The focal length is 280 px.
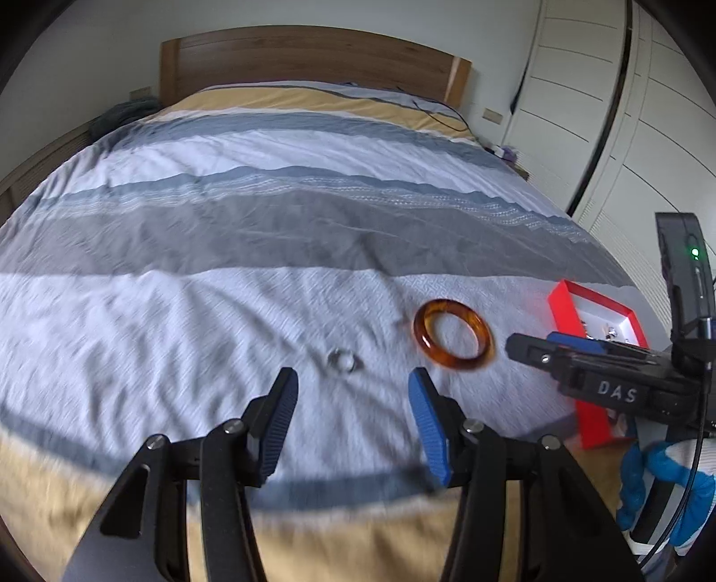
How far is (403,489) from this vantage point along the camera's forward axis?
139 mm

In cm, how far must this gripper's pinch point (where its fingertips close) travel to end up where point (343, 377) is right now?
6.1

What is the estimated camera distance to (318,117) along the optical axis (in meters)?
0.813

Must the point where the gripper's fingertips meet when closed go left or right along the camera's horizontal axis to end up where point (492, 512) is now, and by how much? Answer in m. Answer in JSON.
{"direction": "right", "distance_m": 0.032}

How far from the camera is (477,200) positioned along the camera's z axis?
470 mm

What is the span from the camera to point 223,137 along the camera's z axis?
556 mm

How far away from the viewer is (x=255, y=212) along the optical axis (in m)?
0.309

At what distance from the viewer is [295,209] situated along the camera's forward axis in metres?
0.320

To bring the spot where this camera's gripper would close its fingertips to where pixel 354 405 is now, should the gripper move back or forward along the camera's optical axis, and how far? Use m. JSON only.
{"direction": "forward", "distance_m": 0.044}

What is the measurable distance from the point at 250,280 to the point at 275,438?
0.581 ft

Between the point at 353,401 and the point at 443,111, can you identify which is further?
the point at 443,111

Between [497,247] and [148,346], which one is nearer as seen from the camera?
[148,346]

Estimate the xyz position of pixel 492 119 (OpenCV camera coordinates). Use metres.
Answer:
(0.987, -1.309, 1.469)

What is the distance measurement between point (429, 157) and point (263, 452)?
29.43 inches

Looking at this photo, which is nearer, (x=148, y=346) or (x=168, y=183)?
(x=148, y=346)

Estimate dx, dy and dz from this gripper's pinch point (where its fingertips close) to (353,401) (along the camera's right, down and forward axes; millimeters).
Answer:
(0, 32, 45)

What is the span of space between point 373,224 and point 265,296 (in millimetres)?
169

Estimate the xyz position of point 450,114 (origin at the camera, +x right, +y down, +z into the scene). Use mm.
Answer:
(505, -980, 1134)

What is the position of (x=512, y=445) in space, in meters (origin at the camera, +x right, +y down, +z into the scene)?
(0.050, 0.046, 0.068)

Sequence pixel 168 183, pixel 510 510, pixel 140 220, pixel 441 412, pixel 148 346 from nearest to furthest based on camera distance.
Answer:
pixel 441 412
pixel 510 510
pixel 148 346
pixel 140 220
pixel 168 183

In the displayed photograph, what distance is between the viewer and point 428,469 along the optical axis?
0.151 m

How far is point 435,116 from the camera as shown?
1.090 meters

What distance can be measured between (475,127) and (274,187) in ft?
6.094

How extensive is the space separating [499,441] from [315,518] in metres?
0.119

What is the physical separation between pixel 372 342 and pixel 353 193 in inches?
10.03

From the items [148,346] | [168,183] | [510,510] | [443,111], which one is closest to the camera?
[510,510]

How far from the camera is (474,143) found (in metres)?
1.073
